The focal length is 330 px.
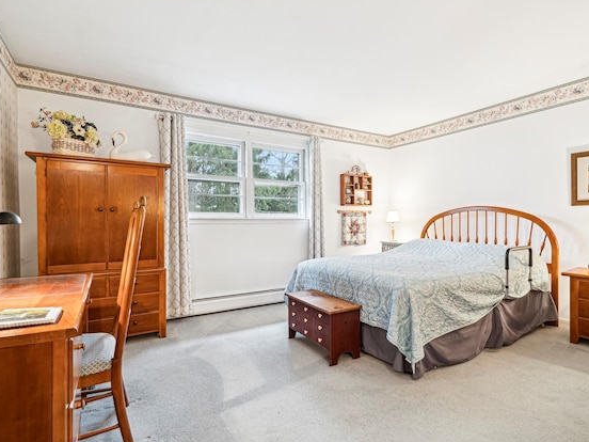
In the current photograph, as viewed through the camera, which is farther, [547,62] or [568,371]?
[547,62]

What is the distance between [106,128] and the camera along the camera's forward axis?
355 centimetres

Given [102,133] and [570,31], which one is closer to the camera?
[570,31]

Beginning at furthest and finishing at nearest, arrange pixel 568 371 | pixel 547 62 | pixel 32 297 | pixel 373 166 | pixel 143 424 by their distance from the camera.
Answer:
pixel 373 166 > pixel 547 62 > pixel 568 371 > pixel 143 424 > pixel 32 297

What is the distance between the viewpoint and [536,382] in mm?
2303

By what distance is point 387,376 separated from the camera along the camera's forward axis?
2.43 m

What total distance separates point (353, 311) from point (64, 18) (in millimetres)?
3153

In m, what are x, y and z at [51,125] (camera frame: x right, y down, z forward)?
(-2.07, -0.82, 2.82)

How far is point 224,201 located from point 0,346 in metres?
3.41

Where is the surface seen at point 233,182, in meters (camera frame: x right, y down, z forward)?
(-0.82, -0.53, 4.40)

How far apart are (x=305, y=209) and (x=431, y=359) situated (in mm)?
2892

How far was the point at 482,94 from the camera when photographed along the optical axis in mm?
3777

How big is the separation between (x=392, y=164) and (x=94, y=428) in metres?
5.23

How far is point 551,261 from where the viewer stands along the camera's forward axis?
3.56 metres

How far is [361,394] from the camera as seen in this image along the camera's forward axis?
2187 mm

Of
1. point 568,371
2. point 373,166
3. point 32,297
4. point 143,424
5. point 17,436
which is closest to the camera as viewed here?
point 17,436

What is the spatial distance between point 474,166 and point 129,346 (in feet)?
15.2

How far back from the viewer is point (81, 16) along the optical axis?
2396 millimetres

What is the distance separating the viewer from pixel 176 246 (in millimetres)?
3765

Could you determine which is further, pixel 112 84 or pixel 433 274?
pixel 112 84

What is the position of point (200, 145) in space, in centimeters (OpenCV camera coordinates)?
(-121, -97, 420)

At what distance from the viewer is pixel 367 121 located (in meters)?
4.81

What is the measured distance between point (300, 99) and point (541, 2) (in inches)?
95.0
